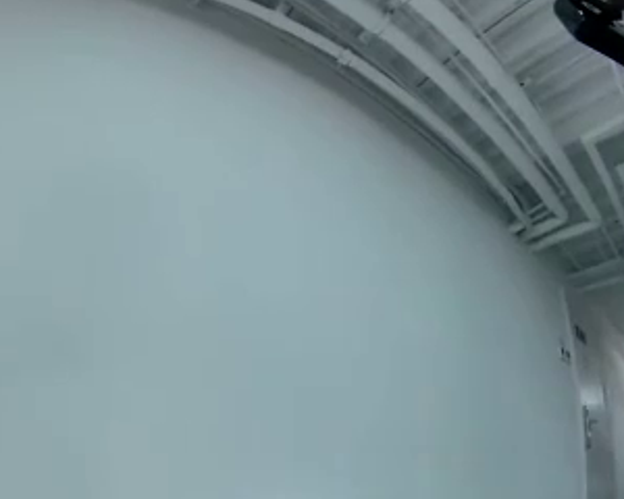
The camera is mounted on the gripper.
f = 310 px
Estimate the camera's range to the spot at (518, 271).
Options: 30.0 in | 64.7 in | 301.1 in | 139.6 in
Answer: 64.7 in
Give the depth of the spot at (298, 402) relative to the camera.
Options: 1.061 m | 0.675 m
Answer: 0.675 m
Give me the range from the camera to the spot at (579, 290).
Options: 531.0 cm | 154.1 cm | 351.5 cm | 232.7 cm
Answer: 232.7 cm
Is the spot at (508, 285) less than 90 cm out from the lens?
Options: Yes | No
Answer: No
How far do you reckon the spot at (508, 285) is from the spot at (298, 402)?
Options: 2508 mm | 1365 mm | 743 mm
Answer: 1365 mm
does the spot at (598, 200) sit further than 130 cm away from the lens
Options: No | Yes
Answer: Yes
